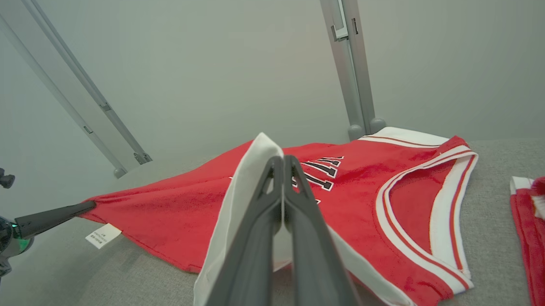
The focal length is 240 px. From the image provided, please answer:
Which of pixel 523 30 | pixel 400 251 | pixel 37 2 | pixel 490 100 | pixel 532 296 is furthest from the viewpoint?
pixel 37 2

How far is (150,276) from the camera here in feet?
0.968

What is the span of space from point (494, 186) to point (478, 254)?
80mm

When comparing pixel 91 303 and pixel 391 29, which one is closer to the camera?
pixel 91 303

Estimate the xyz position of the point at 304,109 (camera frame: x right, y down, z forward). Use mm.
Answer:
(90, -121, 658)

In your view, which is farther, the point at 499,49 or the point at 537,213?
the point at 499,49

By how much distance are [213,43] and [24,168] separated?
70.5 centimetres

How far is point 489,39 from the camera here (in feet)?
1.390

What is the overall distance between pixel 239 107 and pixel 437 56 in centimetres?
52.0

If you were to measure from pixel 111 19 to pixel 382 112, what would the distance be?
2.754 feet

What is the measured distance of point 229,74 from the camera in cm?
68.1

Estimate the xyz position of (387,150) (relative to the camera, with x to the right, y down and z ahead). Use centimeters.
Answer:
(14.7, -0.4, 30.0)

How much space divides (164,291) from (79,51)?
0.933 metres

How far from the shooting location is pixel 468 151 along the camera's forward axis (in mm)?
257

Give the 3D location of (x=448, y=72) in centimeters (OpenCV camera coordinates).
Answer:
(37.3, -17.1, 48.5)

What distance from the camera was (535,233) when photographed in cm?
16.7

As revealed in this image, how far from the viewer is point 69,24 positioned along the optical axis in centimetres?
74.1

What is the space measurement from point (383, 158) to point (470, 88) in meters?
0.378

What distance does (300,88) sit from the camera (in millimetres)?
624

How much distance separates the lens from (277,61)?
60.6cm

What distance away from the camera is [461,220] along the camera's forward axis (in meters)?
0.204

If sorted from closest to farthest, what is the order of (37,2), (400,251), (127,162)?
(400,251), (37,2), (127,162)

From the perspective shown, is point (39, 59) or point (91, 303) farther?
point (39, 59)
